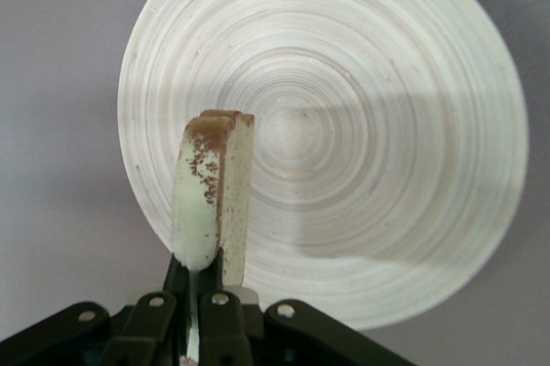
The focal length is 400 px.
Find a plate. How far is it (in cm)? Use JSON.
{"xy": [375, 82], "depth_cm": 26.8}
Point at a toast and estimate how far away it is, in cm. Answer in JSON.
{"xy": [215, 185], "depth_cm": 13.9}
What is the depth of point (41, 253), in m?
0.54
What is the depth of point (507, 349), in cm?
28.3
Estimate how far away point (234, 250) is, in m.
0.18
